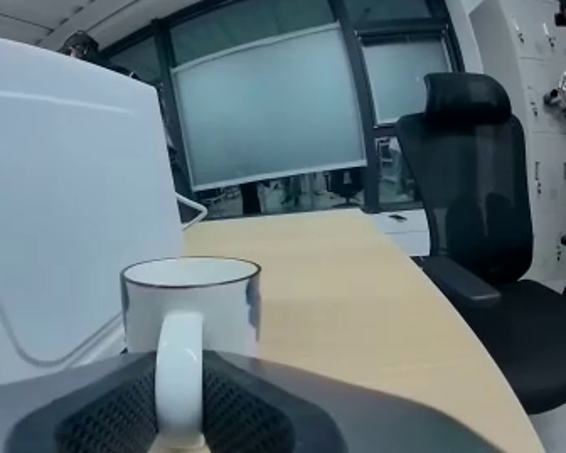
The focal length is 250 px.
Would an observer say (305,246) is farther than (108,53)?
No

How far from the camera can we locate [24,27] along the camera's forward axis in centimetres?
129.9

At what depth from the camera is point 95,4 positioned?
1.561 meters

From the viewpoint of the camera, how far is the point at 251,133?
234.7cm

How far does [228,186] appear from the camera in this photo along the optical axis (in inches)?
99.16

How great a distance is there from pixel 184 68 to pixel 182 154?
0.894m

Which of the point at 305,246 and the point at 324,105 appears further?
the point at 324,105

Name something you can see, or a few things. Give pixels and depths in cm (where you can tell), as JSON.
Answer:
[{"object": "cup", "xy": [187, 297]}, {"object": "wooden table", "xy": [389, 288], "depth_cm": 31.5}]

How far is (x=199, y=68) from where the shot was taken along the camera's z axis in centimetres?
218.9

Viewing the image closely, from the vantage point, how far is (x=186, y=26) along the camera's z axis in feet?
6.922

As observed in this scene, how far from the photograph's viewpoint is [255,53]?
2.141 meters

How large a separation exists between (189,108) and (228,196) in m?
0.979

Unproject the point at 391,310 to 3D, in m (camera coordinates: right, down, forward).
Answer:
(0.115, 0.084, 0.271)

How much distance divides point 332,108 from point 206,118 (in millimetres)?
1174

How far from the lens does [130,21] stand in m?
1.798

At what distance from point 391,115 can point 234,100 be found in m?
1.401

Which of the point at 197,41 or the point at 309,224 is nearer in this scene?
the point at 309,224

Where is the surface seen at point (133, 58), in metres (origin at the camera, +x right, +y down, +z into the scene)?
(-1.480, -1.909, 2.166)
